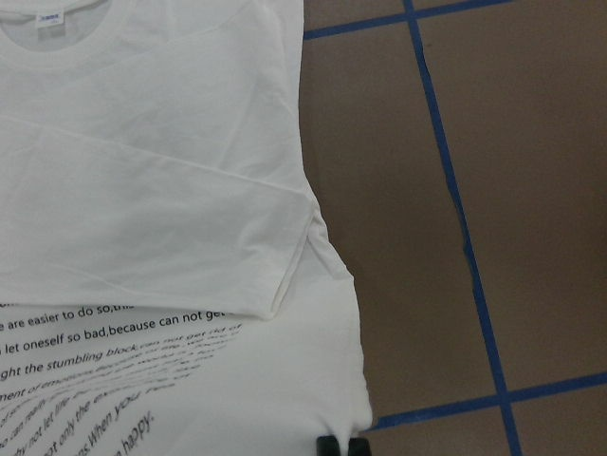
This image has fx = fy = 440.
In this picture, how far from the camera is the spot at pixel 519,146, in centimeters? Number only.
44.8
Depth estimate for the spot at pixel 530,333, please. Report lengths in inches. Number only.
16.4
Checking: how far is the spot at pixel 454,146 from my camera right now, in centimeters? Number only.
44.9
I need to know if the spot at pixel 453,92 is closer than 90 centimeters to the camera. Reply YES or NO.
YES
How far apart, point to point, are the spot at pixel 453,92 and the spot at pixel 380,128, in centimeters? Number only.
8.7
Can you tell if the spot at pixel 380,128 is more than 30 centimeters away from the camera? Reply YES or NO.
YES
